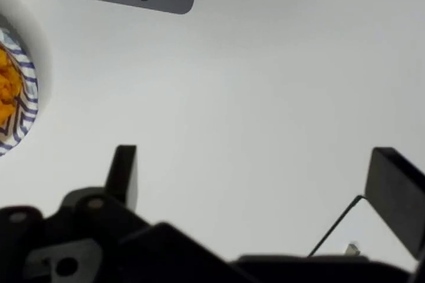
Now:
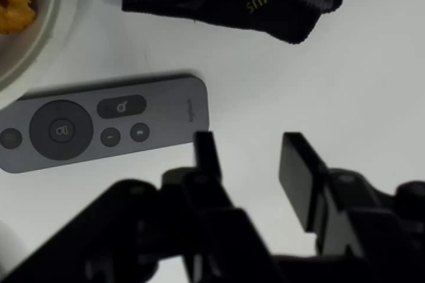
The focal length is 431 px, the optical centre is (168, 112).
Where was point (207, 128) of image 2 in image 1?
[190, 7]
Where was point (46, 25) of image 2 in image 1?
out of view
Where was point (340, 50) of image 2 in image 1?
out of view
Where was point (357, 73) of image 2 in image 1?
[308, 7]
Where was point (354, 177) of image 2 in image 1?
on the gripper
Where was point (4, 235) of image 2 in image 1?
[38, 33]
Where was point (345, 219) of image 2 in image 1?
on the gripper
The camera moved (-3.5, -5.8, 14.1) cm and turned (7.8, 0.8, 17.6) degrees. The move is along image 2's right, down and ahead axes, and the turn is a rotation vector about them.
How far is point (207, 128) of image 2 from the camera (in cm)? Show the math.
Match in image 1: (190, 7)
Lens distortion: small
Without the rotation = (190, 7) rotated by (-7.8, -0.8, -17.6) degrees = (160, 66)
Shift in y = 66 - 128 = -62 px
Pixels from centre = 66 - 112 = -46 px
Depth = (focal length * move down - pixels from centre * move ahead) / shift = (431 * (-5.8) - (-46) * 14.1) / (-62) = (-2499.8 - (-648.6)) / (-62) = -1851.2 / (-62) = 29.9 cm
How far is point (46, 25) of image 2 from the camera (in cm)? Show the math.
Match in image 1: out of view, so can't triangulate
Depth ~ 21.3 cm
